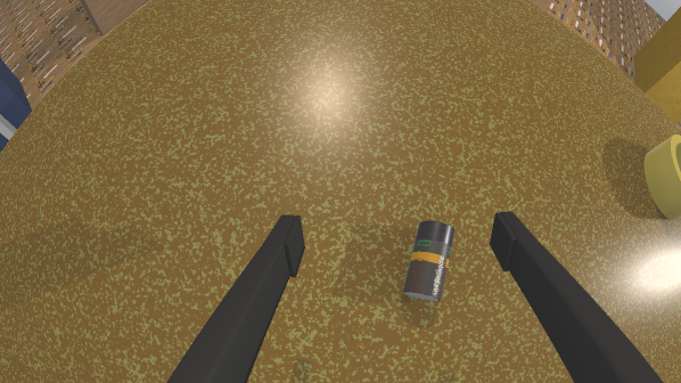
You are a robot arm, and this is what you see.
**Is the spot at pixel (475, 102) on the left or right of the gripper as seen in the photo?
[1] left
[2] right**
2

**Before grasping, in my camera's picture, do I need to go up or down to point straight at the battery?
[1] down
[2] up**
1

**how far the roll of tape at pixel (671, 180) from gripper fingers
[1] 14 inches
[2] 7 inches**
1

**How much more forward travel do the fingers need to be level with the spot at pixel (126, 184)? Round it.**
3 inches

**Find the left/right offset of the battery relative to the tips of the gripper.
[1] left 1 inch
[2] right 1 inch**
2

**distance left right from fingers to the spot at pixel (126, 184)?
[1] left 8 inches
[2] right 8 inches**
1

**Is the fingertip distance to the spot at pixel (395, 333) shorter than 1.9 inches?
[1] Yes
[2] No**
2

